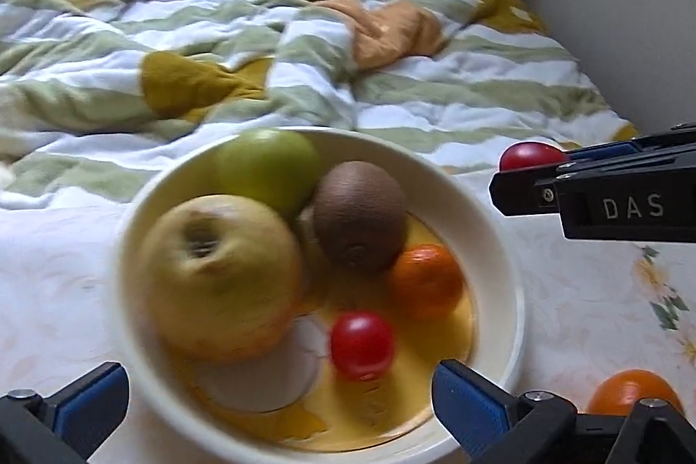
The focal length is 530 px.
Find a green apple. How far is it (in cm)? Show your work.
Location: (269, 166)
Edge pixels: (221, 145), (315, 185)
Span in pixels = sqrt((315 - 221)^2 + (185 - 145)^2) = 102 px
Real span ≈ 5.1 cm
Depth = focal length * real span / span in pixels = 530 * 5.1 / 102 = 26.5 cm
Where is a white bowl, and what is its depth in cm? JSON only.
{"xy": [440, 204], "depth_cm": 28.2}
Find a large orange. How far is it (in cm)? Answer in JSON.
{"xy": [624, 388], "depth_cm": 19.9}
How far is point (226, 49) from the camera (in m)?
0.752
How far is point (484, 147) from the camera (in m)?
0.596
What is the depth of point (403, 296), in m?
0.236
